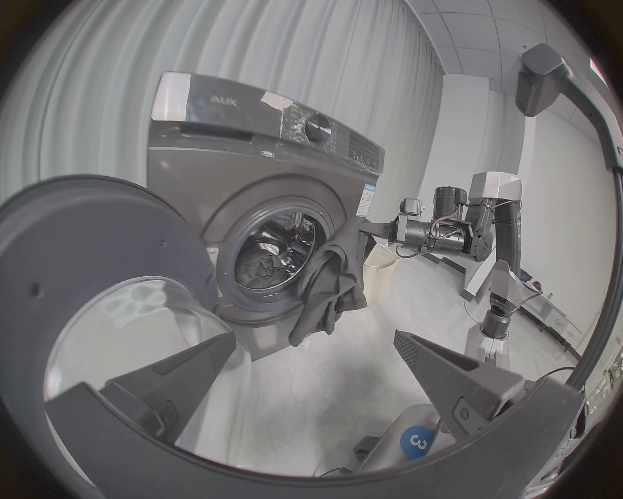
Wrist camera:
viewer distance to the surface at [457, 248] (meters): 0.270
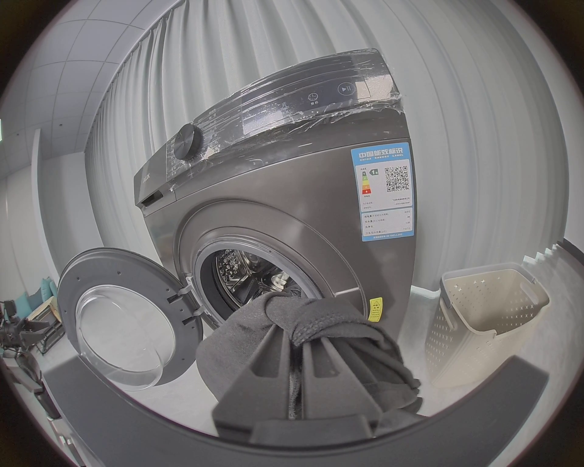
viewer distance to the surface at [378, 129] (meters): 0.142
